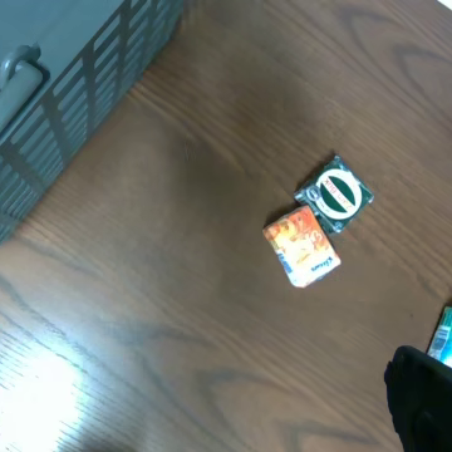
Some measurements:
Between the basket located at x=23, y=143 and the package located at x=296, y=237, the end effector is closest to the basket.
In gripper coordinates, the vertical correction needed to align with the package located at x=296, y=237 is 5.0 inches down.
